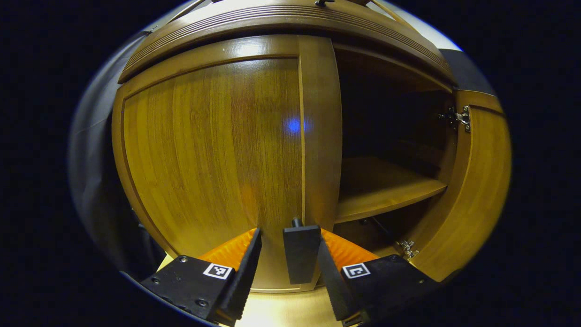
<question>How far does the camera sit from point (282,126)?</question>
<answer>Its depth is about 106 mm.</answer>
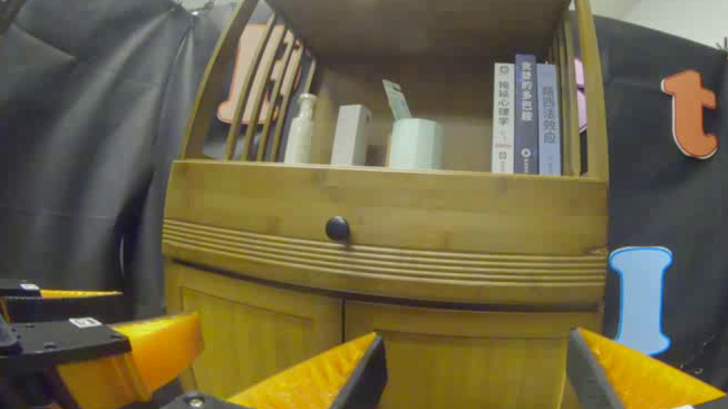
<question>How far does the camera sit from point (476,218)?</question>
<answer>Its depth is about 301 mm.</answer>
